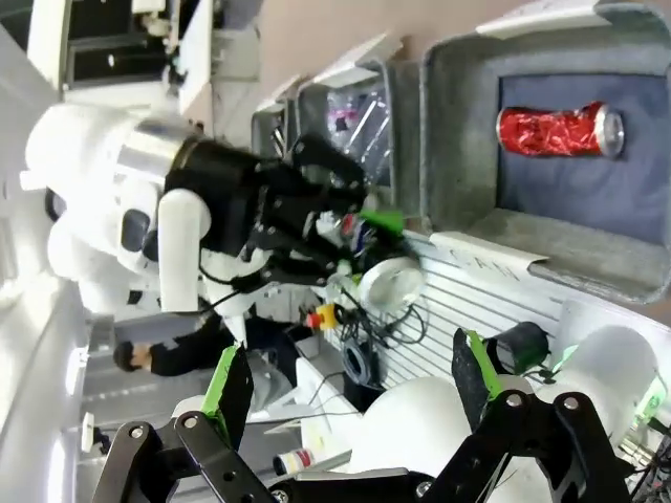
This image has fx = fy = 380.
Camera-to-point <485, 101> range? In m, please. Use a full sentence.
The depth at point <485, 101> is 0.404 meters.

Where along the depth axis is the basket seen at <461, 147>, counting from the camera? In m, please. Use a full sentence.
In camera coordinates, the basket seen at <461, 147> has a depth of 0.429 meters.

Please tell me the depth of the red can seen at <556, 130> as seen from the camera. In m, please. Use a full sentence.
The z-distance from the camera to the red can seen at <556, 130> is 0.322 meters.

